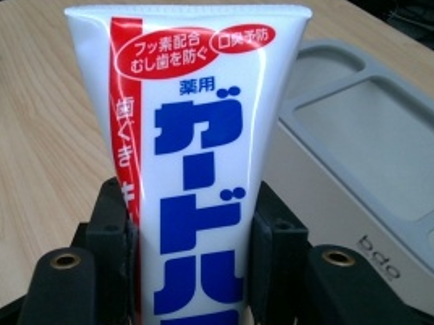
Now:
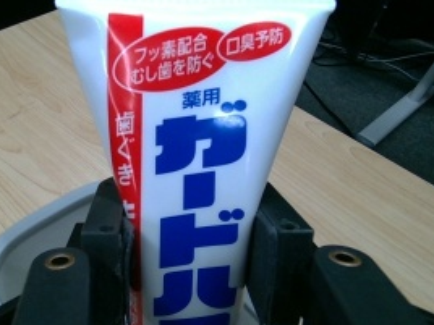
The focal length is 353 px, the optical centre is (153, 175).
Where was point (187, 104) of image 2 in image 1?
moved
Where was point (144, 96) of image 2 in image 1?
moved
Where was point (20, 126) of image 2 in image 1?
hidden
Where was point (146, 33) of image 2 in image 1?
moved
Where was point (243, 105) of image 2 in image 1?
moved
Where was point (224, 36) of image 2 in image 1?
moved
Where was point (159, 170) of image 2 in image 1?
moved
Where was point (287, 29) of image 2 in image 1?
moved
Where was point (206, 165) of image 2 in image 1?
moved
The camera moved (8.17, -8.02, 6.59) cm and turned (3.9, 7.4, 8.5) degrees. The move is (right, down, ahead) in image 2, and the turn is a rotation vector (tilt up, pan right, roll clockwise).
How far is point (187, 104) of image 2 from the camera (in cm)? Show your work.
Same point in image 1: it moved, so can't triangulate
Estimated depth ≈ 6.8 cm
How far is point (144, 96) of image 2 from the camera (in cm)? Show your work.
Same point in image 1: it moved, so can't triangulate
Estimated depth ≈ 6.8 cm
